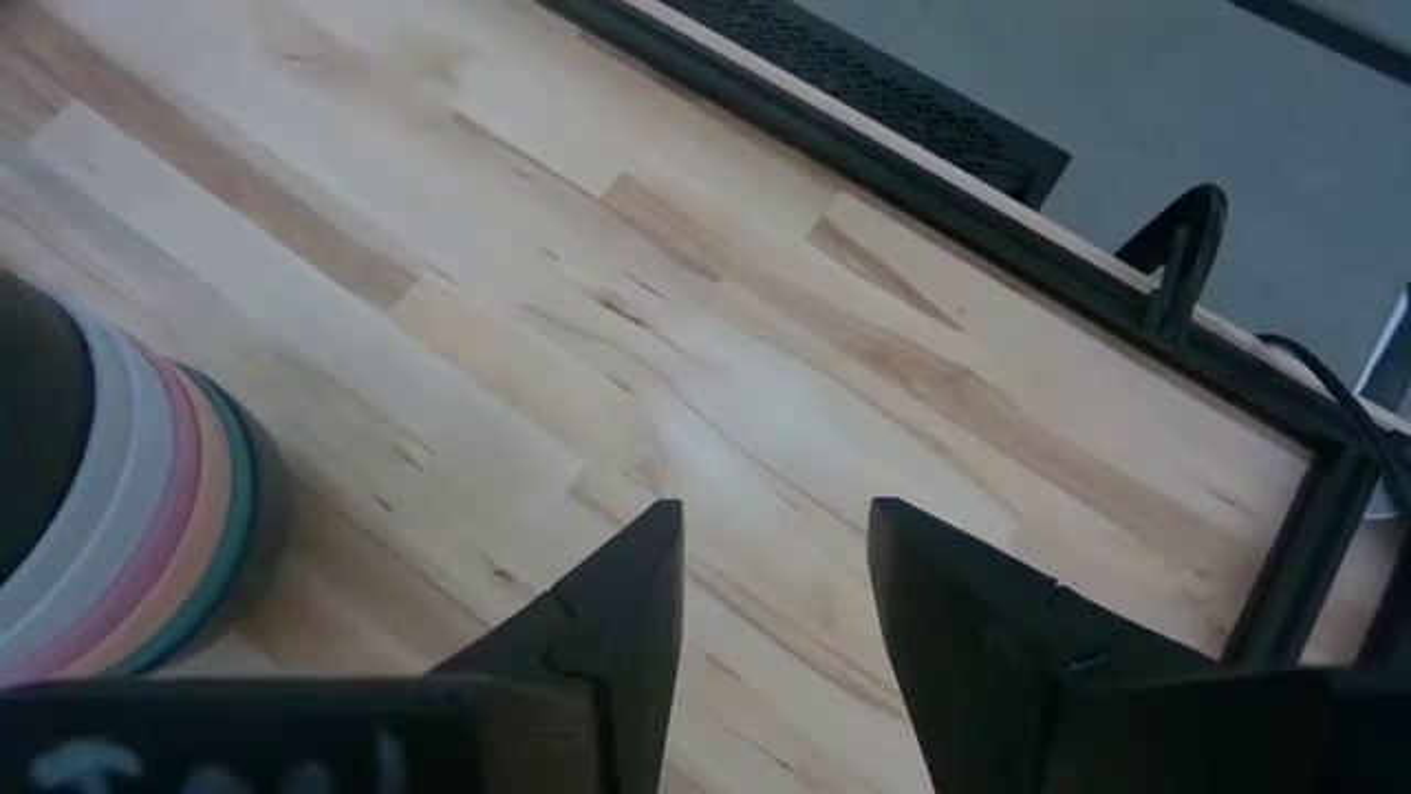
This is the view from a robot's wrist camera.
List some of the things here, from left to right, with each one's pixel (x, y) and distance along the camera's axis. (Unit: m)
stacked colorful bowl: [142, 508], 0.253 m
black metal frame: [1282, 609], 0.349 m

